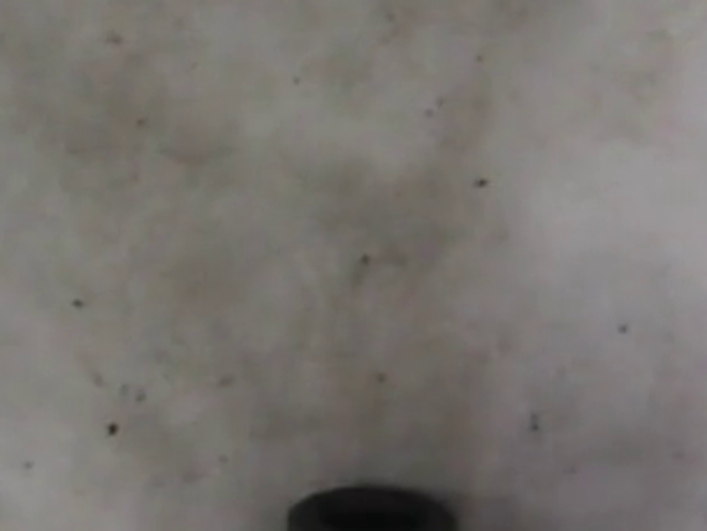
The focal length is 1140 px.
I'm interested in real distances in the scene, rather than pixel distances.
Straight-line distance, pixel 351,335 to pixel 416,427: 0.5 in.
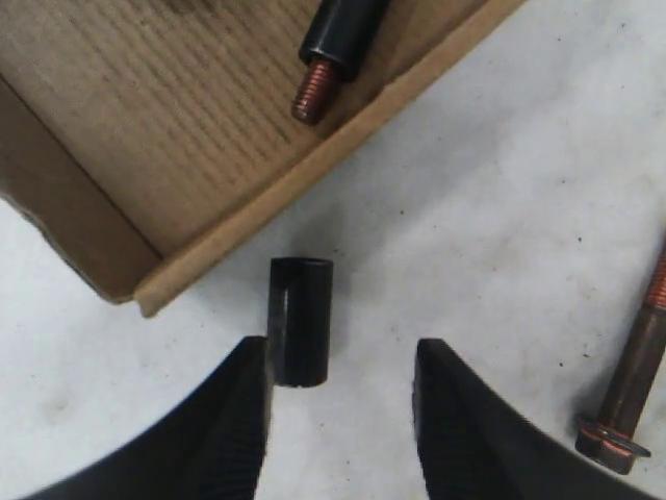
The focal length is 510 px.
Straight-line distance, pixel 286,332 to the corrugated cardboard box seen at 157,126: 2.8 in.
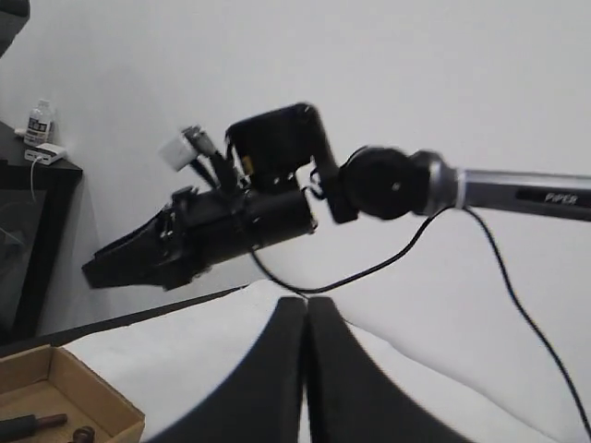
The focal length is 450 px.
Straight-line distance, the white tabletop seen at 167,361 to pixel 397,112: 21.8 in.
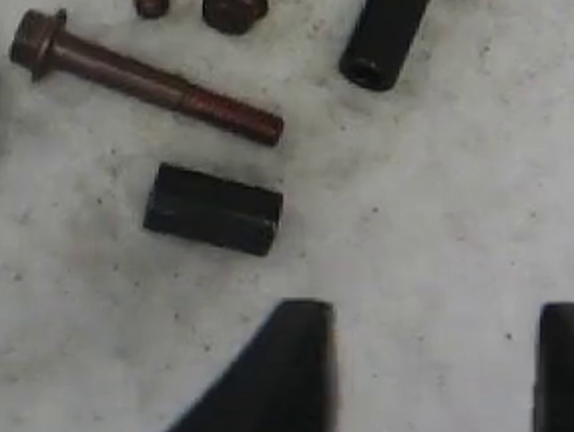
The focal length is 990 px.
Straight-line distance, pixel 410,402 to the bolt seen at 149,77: 4.4 in.
